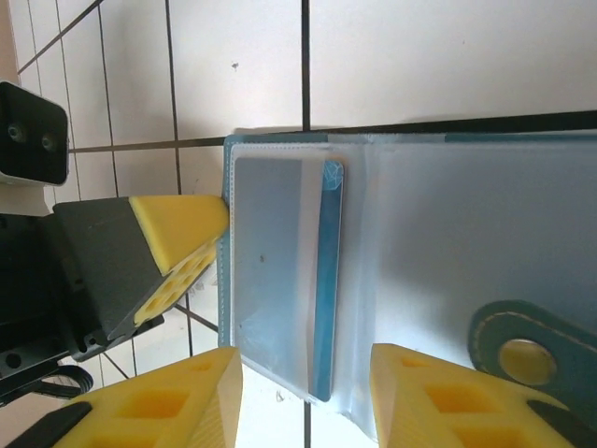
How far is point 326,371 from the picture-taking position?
0.440 feet

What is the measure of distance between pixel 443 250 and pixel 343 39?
0.241ft

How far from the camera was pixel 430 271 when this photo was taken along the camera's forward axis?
0.108 meters

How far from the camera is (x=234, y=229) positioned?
16.2 centimetres

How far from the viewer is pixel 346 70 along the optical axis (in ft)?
0.394

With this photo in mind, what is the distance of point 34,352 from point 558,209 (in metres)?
0.183

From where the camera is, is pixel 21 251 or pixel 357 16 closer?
pixel 357 16

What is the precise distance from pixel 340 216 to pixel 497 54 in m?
0.061

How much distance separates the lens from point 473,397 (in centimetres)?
6.9

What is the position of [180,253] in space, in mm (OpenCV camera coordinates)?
(-48, 12, 149)

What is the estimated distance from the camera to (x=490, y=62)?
90 millimetres

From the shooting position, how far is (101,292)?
14.7cm

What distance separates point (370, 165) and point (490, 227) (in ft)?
0.133

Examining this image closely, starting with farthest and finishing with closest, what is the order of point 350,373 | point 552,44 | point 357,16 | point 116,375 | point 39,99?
point 116,375
point 39,99
point 350,373
point 357,16
point 552,44

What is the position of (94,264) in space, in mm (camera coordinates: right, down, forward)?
(-82, 16, 147)

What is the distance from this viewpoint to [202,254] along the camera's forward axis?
16.8 centimetres

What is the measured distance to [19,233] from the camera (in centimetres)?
15.0

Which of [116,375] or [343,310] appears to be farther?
[116,375]

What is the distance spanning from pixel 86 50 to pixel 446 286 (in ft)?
1.032

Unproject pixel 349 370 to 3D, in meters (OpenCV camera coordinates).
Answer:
(0.019, 0.054, 0.135)

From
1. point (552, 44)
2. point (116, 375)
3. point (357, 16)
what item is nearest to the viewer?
point (552, 44)

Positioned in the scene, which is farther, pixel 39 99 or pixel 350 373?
pixel 39 99

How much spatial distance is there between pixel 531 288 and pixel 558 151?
0.033 metres
